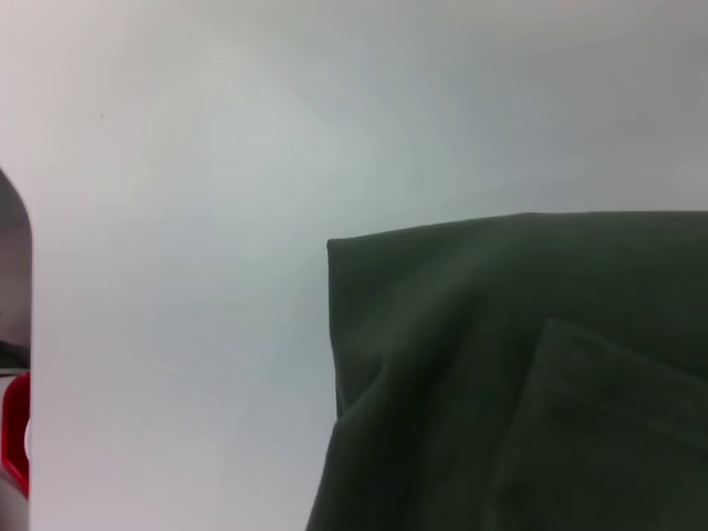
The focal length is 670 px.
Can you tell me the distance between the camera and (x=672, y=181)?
0.254 m

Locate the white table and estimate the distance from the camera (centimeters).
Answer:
[167, 221], 27.1 centimeters

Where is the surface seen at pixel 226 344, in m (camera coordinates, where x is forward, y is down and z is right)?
(0.255, 0.030, -0.051)

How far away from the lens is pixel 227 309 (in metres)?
0.259

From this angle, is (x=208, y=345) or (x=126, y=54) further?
(x=126, y=54)

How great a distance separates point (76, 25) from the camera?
0.299m

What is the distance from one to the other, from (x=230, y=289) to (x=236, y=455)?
0.205 feet

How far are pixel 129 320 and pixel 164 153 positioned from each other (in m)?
0.071

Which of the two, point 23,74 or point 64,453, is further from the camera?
point 23,74

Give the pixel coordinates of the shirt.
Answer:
[509, 377]

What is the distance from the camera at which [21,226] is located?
272 millimetres

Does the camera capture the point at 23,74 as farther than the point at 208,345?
Yes

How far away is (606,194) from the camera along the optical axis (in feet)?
0.838

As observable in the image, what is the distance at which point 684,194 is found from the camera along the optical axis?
0.253 metres

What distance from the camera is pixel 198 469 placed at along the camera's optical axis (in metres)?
0.240

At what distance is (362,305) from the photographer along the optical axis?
238mm

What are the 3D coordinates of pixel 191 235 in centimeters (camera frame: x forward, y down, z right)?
(26.9, -1.3, -6.8)

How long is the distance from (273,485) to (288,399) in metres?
0.030

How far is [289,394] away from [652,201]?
0.153 m
